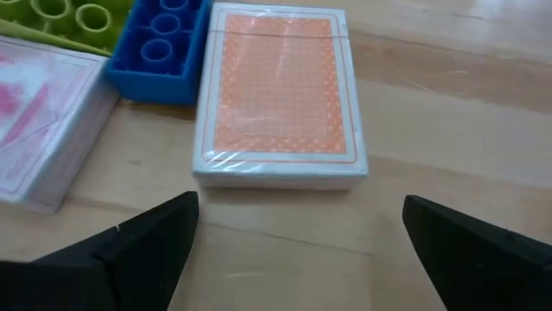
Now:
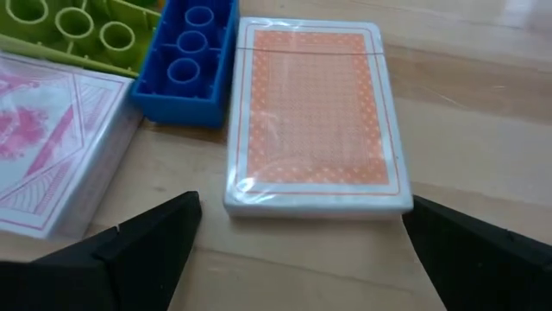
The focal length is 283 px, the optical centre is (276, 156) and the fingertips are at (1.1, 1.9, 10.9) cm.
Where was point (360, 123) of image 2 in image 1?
[322, 99]
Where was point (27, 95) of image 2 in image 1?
[3, 71]
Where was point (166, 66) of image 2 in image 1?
[139, 45]
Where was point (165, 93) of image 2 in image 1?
[138, 70]
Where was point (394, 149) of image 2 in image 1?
[353, 122]
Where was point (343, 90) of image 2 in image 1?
[308, 69]
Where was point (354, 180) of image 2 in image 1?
[314, 150]
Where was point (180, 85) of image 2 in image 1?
[153, 64]
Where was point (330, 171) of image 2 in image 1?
[292, 141]
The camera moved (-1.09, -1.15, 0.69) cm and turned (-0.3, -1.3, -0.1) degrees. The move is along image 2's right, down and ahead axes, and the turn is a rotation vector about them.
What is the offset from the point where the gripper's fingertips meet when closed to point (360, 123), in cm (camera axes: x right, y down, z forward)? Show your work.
In image 1: (322, 99)
Lens distortion: small
Corrected for the turn = (322, 99) rotated by (0.3, 1.3, 0.1) degrees = (329, 97)
Disparity in x = 329 − 360 = -31 px
Pixels from centre = 329 − 276 = 53 px
Depth = (focal length × move right − pixels from centre × move ahead) / disparity = (283 × (-1.09) − 53 × 0.69) / (-31) = (-308.47 − 36.57) / (-31) = -345.04 / (-31) = 11.1 cm
Right of the camera = (x − centre x) × depth / focal length = (360 − 276) × 11.1 / 283 = 3.3 cm
Down from the camera = (y − centre y) × depth / focal length = (123 − 156) × 11.1 / 283 = -1.3 cm
From the fingertips = (right, down, depth) − fingertips = (3.3, -1.3, 11.1) − (1.1, 1.9, 10.9) = (2.2, -3.2, 0.2) cm
Is that point where the fingertips would close? no
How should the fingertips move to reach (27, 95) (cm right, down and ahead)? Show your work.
In image 1: (3, 71)
Lens distortion: small
Corrected for the turn = (3, 71) rotated by (0.3, 1.3, 0.1) degrees = (15, 71)
Disparity in y = 71 − 95 = -24 px
Pixels from centre = 71 − 156 = -85 px
Depth = (focal length × move down − pixels from centre × move ahead) / disparity = (283 × (-1.15) − (-85) × 0.69) / (-24) = (-325.45 − (-58.65)) / (-24) = -266.8 / (-24) = 11.1 cm
Right of the camera = (x − centre x) × depth / focal length = (27 − 276) × 11.1 / 283 = -9.8 cm
Down from the camera = (y − centre y) × depth / focal length = (95 − 156) × 11.1 / 283 = -2.4 cm
From the fingertips = (right, down, depth) − fingertips = (-9.8, -2.4, 11.1) − (1.1, 1.9, 10.9) = (-10.9, -4.3, 0.2) cm
Is that point where the fingertips would close? no
